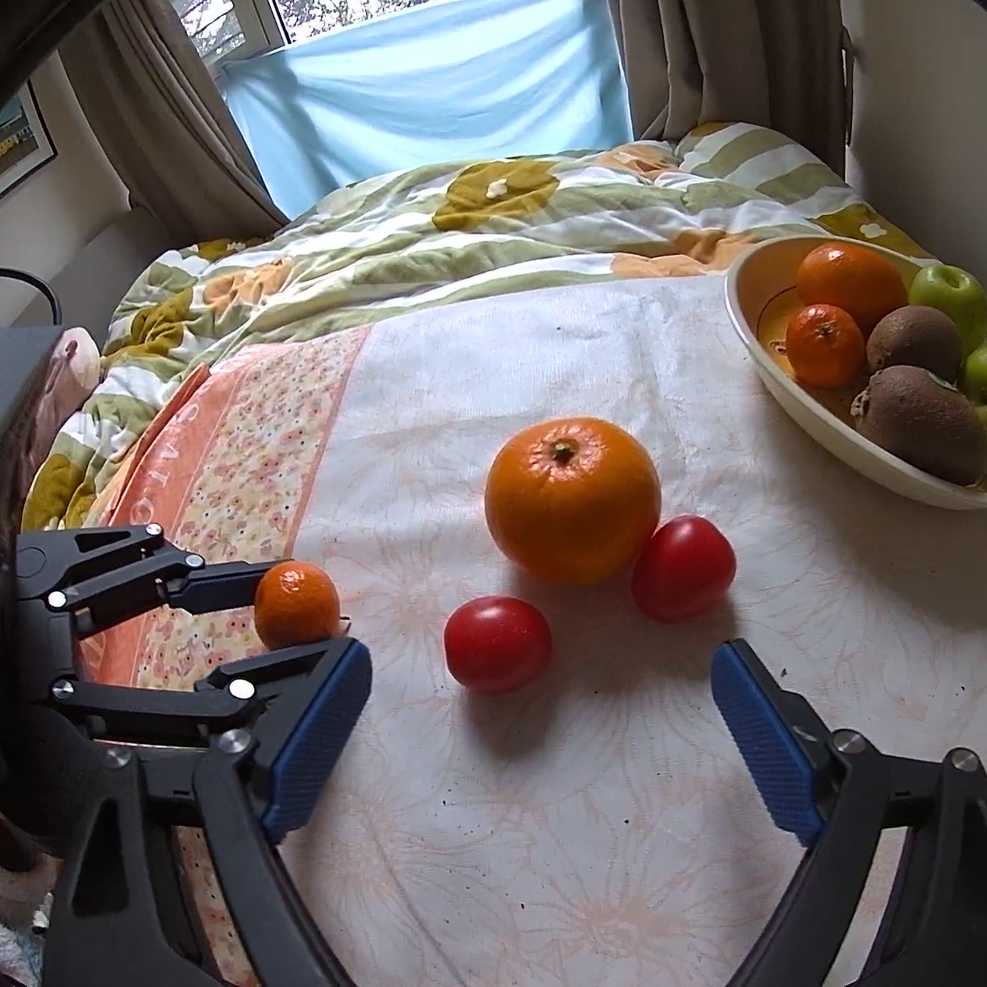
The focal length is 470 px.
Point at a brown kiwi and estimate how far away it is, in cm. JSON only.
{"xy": [910, 412], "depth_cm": 11.9}
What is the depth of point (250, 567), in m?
0.157
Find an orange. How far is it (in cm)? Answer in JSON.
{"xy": [573, 488], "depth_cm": 13.2}
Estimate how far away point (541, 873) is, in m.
0.113
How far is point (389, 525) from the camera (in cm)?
19.2
